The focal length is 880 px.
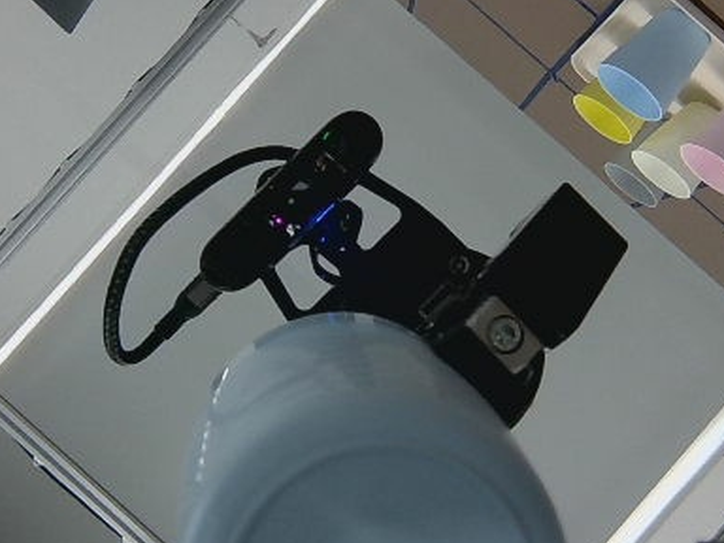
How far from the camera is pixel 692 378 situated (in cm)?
252.6

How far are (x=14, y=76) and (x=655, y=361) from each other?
2068 millimetres

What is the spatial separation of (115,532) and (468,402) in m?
1.369

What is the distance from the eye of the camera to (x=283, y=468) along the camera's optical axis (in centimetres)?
12.5

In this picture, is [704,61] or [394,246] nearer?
[394,246]

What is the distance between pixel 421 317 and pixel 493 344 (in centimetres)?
9.6

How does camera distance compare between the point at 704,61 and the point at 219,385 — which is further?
the point at 704,61

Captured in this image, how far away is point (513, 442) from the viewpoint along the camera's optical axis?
0.138m

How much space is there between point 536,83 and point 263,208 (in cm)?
100.1

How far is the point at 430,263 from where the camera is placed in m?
0.300

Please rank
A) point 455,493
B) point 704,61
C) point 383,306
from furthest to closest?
point 704,61 → point 383,306 → point 455,493

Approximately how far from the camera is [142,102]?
1398 millimetres

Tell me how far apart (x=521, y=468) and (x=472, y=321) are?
0.074m

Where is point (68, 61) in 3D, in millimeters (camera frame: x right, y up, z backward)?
(-881, 632, -2623)

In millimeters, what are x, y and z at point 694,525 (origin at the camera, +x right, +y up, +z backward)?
(949, -724, -2517)

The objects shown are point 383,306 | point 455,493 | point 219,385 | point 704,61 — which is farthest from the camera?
point 704,61

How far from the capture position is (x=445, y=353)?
194mm

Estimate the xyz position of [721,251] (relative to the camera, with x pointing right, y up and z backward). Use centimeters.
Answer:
(52.2, 2.9, -127.5)

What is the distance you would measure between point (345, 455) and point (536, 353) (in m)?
0.096

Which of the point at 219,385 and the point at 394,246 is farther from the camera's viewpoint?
the point at 394,246

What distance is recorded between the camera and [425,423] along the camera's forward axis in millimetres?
129

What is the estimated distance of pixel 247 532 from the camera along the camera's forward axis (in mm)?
124

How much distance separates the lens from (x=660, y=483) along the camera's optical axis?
253.0 centimetres
